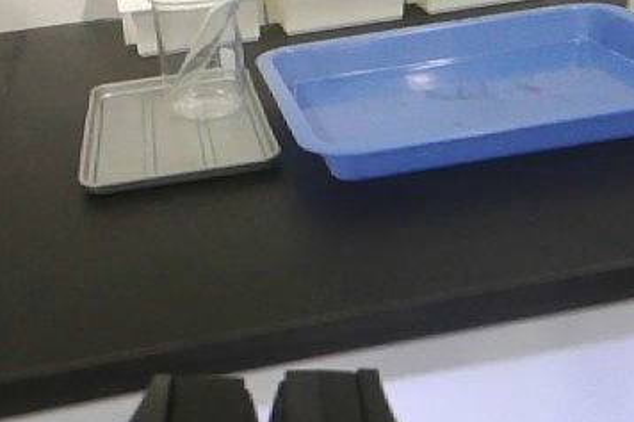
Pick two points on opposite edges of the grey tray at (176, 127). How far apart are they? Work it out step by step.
Real span ≈ 14.5 cm
Opposite edges: (82, 142), (261, 114)
Span in pixels = √((261 − 82)² + (142 − 114)²) = 181 px
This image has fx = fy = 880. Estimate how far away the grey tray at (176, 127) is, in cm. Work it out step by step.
Depth = focal length × real span / span in pixels = 880 × 14.5 / 181 = 70.5 cm
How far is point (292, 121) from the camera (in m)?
0.621
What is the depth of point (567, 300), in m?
0.467
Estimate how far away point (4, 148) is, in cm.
71.8
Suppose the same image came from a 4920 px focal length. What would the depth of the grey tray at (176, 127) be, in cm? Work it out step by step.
Depth = focal length × real span / span in pixels = 4920 × 14.5 / 181 = 394.1 cm
